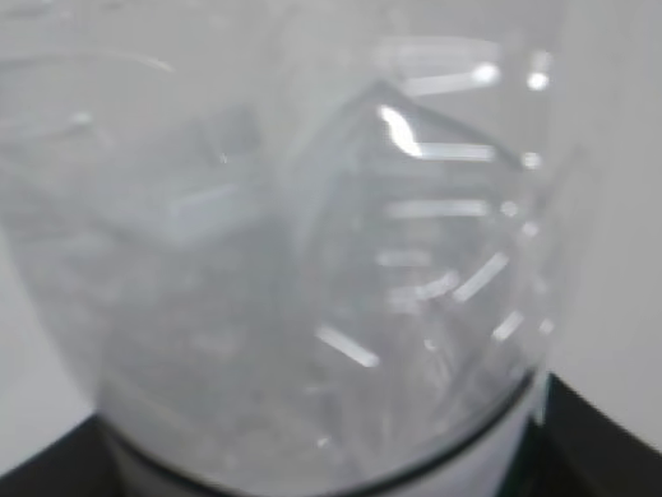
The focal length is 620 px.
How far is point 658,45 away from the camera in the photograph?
0.37m

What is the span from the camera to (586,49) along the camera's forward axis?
0.37 metres

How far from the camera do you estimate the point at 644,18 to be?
1.228ft

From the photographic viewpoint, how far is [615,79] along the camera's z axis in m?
0.36

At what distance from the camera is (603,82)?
0.36 meters

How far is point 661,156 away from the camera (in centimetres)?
36.0
